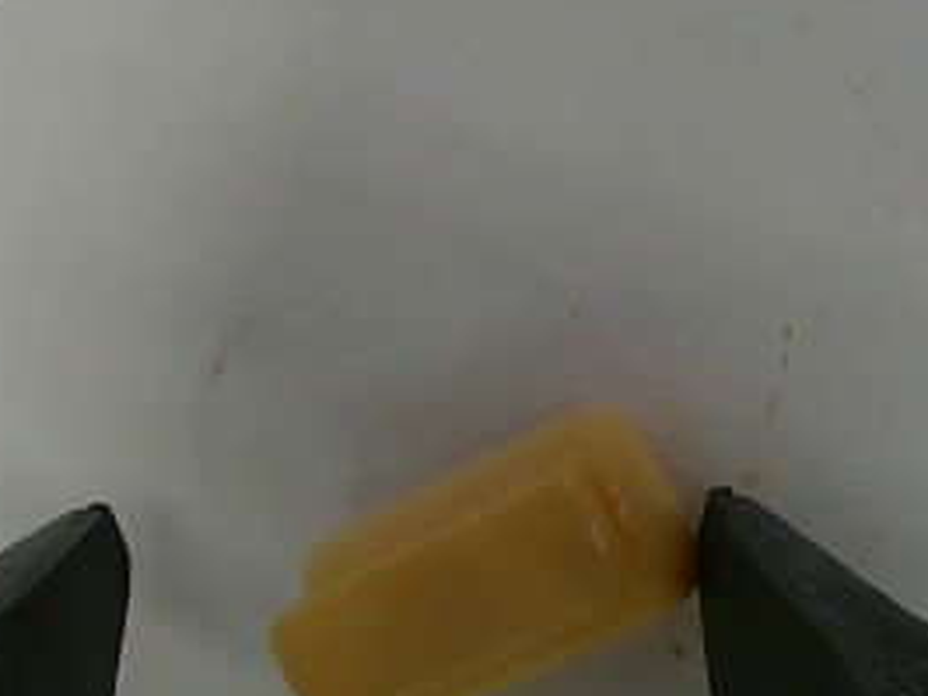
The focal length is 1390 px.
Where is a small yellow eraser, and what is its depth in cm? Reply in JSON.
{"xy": [534, 554], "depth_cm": 14.6}
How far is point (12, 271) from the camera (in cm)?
17.8
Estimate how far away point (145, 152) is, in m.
0.170
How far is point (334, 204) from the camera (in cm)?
16.3
